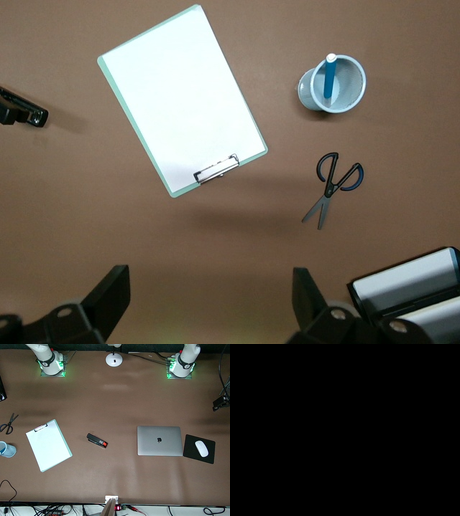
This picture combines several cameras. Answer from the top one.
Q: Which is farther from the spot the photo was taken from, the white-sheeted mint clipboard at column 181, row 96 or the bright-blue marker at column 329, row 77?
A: The white-sheeted mint clipboard
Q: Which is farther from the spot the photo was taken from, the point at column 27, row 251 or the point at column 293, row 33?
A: The point at column 27, row 251
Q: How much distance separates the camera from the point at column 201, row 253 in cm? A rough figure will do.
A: Roughly 60 centimeters
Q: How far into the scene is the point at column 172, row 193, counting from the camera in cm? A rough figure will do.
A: Roughly 57 centimeters
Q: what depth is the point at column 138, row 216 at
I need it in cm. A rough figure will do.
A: Roughly 59 centimeters
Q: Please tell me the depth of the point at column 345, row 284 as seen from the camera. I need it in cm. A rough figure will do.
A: Roughly 61 centimeters
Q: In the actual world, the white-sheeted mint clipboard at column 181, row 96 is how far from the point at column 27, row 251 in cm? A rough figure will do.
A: Roughly 48 centimeters
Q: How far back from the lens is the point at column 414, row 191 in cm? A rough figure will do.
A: Roughly 57 centimeters
